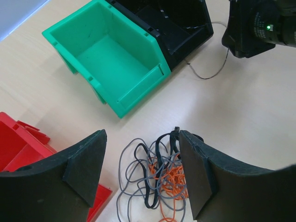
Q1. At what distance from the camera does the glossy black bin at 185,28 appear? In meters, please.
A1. 0.374

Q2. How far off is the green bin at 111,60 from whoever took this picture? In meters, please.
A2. 0.358

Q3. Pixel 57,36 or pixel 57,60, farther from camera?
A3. pixel 57,60

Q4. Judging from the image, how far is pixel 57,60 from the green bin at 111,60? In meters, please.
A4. 0.111

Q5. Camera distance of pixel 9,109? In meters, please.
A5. 0.330

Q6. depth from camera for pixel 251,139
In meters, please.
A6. 0.299

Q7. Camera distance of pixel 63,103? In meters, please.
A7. 0.332

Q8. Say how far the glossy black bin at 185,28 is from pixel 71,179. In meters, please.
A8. 0.374

